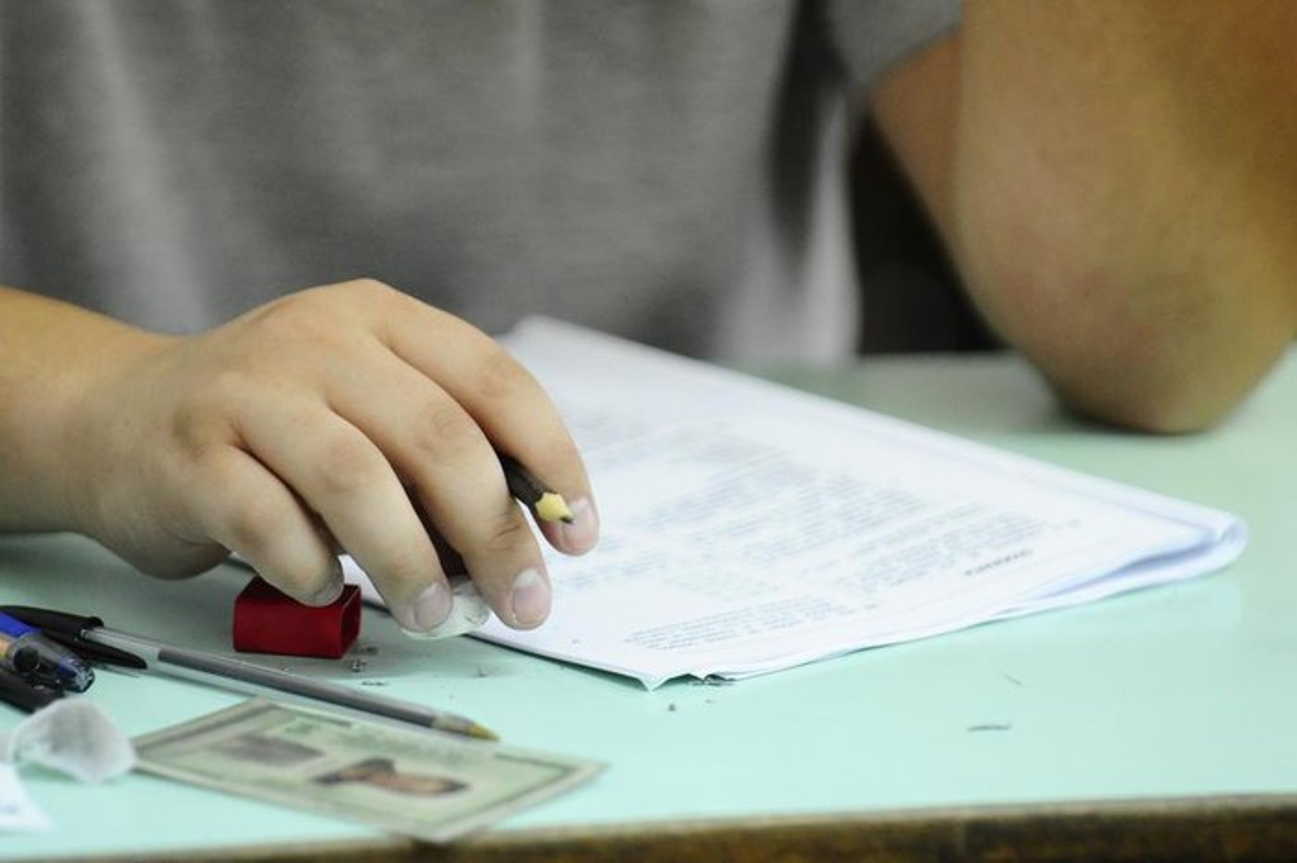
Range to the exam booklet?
88.0 cm.
